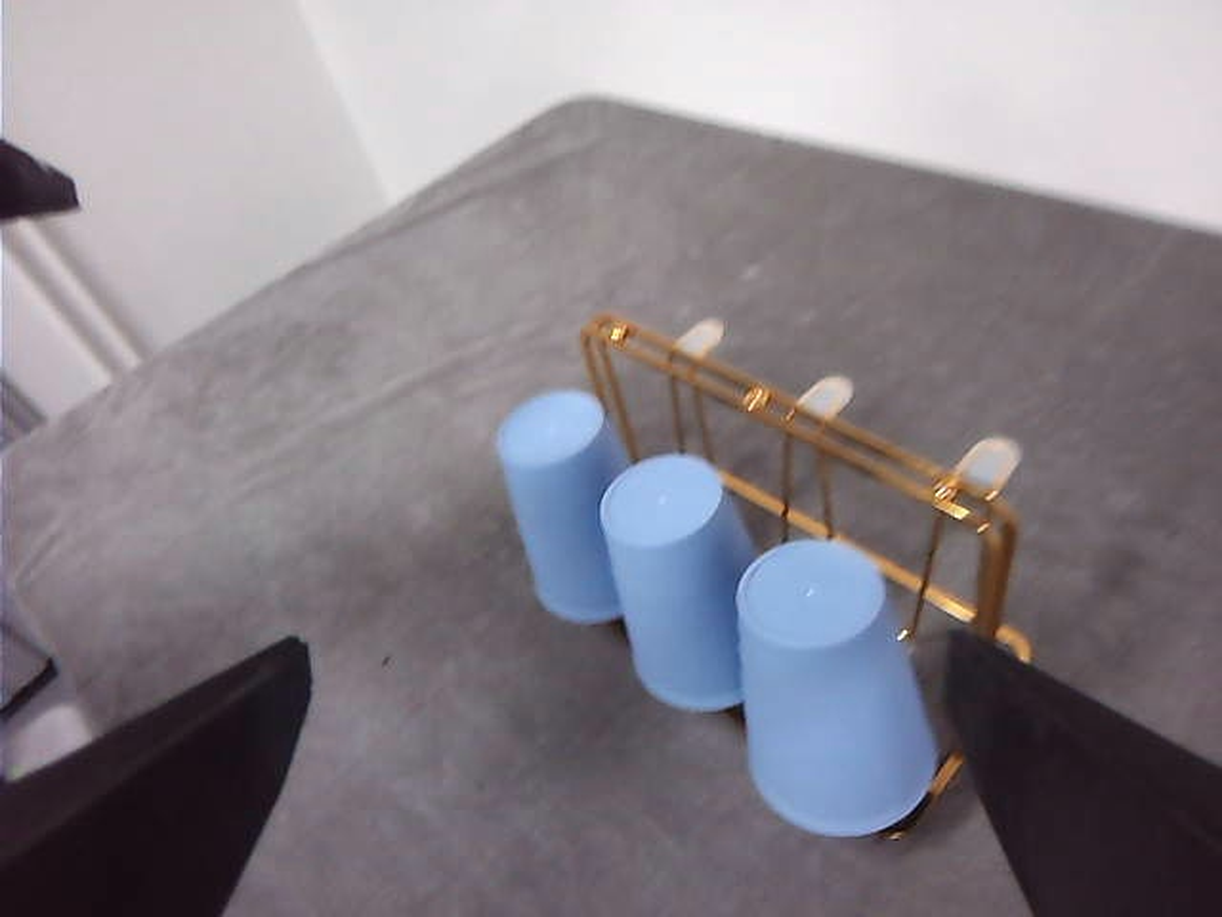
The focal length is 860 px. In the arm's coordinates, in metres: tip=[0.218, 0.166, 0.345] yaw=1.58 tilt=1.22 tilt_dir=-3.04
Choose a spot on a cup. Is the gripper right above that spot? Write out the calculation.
Cup: at (842, 753)
Spot straight below the gripper: below the image
Error right in the image ≈ 0.032 m
Error up in the image ≈ 0.102 m
Image right, in the arm's axes = (cos(yaw), sin(yaw)) = (cos(1.58), sin(1.58)) = (-0.009, 1.000)
Image up, in the arm's axes = (-sin(yaw), cos(yaw)) = (-1.000, -0.009)
Move = error right × image right + error up × image up = 0.032 × (-0.009, 1.000) + 0.102 × (-1.000, -0.009) = (-0.102, 0.031) m
New position = tip + move = (0.218, 0.166) + (-0.102, 0.031) = (0.116, 0.197) m
Distance to move = √((-0.102)² + 0.031²) = 0.107 m
Lined up (within 0.02 m)? 0.107 ≥ 0.02, so no
